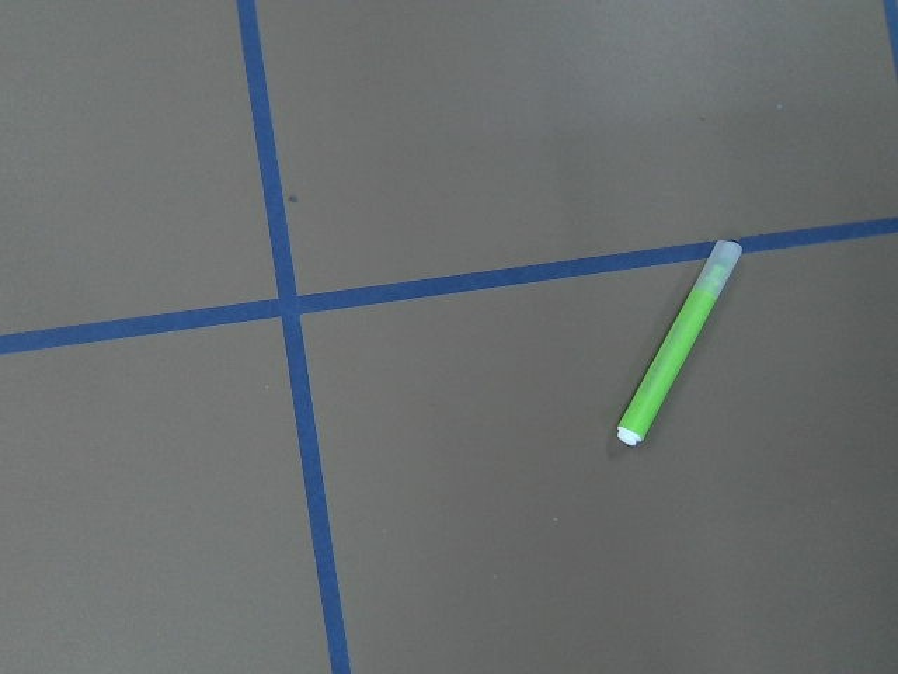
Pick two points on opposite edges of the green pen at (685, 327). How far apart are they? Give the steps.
Real span ≈ 13.9 cm
Endpoints: (624, 444), (731, 240)
Span in pixels = √((731 − 624)² + (444 − 240)²) = 230 px
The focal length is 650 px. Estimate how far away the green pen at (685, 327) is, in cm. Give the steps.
Distance = focal length × real span ÷ span in pixels = 650 × 13.9 ÷ 230 = 39.3 cm
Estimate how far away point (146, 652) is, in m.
0.347
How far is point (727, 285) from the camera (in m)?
0.399
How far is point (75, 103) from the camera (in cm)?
35.5
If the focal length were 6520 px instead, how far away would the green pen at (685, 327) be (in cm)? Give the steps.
Distance = focal length × real span ÷ span in pixels = 6520 × 13.9 ÷ 230 = 394.0 cm
